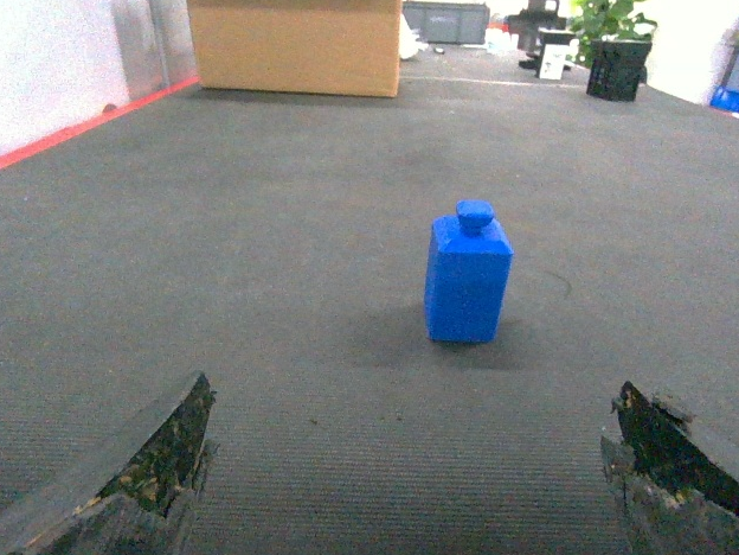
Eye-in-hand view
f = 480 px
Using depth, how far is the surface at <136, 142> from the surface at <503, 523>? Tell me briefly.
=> Best guess: 72.0 centimeters.
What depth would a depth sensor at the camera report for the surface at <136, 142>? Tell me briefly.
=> Depth: 72.2 centimeters.
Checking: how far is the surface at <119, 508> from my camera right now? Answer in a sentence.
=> The depth is 6.8 centimeters.
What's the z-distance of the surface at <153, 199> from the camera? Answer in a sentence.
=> I'd say 52.8 centimeters.
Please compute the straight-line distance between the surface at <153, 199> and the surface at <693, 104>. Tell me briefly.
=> About 128.6 centimeters, straight-line.
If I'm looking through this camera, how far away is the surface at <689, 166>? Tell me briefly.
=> 71.2 centimeters.
